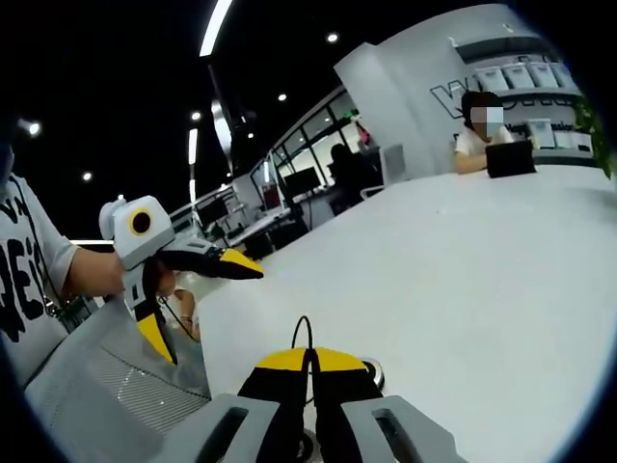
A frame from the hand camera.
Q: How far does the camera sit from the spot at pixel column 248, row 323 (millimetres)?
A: 337
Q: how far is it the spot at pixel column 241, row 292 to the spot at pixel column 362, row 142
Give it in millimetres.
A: 2498
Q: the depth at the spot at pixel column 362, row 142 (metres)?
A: 2.339
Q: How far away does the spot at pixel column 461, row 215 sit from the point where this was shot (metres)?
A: 0.373
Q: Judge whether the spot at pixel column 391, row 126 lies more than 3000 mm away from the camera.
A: No
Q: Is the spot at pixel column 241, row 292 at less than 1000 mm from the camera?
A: Yes
